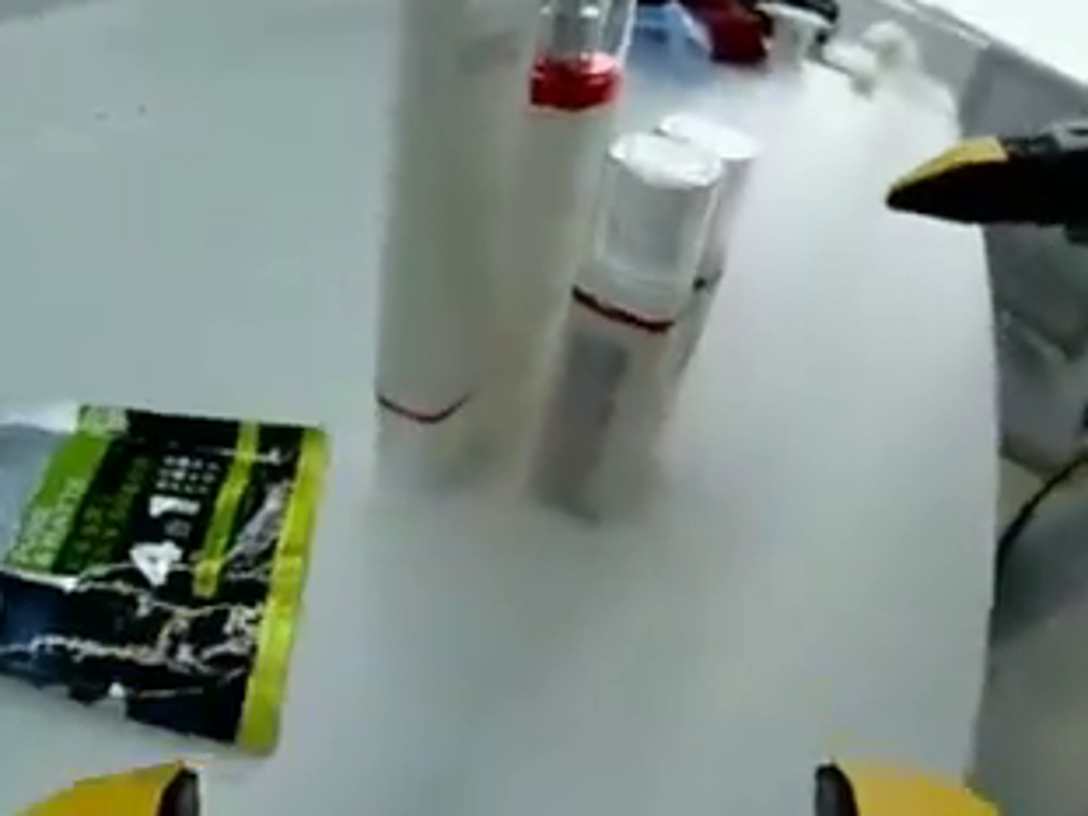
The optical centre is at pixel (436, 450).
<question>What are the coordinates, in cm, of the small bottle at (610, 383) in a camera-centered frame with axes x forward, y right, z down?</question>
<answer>[20.1, 3.5, -2.1]</answer>
